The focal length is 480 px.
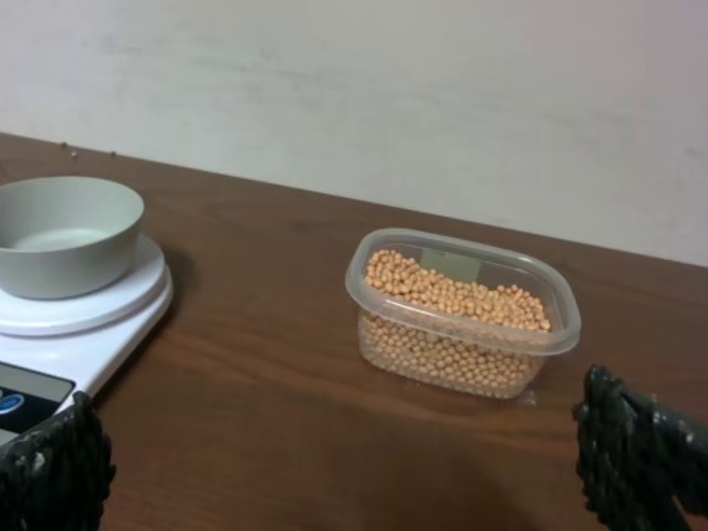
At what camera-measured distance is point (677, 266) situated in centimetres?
59.6

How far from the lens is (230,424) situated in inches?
11.72

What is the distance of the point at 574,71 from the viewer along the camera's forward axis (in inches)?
20.62

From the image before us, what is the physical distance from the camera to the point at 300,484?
271mm

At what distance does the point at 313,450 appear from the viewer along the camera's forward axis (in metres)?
0.291

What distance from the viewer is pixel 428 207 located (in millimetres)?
620

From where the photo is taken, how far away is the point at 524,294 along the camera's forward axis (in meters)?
0.384

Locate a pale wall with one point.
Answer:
(453,102)

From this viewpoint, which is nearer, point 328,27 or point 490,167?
point 328,27

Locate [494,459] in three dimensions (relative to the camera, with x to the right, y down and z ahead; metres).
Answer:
(0.089, 0.122, 0.307)

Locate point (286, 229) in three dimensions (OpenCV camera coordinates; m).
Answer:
(-0.075, -0.040, 0.531)

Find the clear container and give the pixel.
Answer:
(369, 280)

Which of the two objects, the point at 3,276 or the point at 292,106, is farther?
the point at 292,106

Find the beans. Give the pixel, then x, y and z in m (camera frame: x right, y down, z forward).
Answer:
(460, 301), at (0.081, 0.028, 0.371)

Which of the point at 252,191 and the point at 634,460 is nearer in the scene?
the point at 634,460

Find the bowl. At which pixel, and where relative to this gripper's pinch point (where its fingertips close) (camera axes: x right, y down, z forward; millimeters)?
(49, 229), offset (-240, -63, 276)

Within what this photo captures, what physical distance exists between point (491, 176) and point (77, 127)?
1.835 ft

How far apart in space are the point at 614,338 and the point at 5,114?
80.8 cm

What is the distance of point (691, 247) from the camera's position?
59.6 centimetres

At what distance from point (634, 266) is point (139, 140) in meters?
0.649

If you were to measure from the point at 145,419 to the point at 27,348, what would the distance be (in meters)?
0.090
